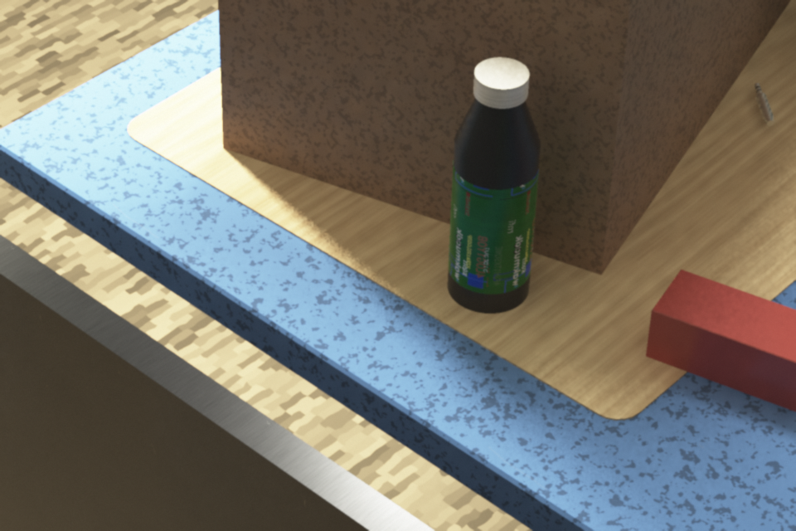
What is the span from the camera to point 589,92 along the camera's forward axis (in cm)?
125.5

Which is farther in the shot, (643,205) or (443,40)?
(643,205)

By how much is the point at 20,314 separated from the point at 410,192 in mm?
315

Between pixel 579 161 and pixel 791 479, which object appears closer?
pixel 791 479

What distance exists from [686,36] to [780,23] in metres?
0.227

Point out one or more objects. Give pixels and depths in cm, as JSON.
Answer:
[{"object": "bottle", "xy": [494, 192], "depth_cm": 124.3}]

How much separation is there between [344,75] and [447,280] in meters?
0.137

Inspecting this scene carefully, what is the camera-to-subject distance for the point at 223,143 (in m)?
1.414

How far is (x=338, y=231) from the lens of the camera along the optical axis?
1.356 metres

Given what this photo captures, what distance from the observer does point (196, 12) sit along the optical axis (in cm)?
308.9

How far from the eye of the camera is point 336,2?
4.276 feet

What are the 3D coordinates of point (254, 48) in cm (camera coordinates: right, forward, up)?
(-8.7, 135.5, 13.1)

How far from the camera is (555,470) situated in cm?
120.6

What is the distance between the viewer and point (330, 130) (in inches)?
53.73

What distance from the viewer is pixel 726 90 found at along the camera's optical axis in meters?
1.473

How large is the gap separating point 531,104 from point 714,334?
0.553 ft

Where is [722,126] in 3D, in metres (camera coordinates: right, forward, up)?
(0.210, 1.447, 0.090)

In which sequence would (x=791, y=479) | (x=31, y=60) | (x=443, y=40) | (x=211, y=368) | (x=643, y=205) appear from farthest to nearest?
(x=31, y=60) → (x=211, y=368) → (x=643, y=205) → (x=443, y=40) → (x=791, y=479)
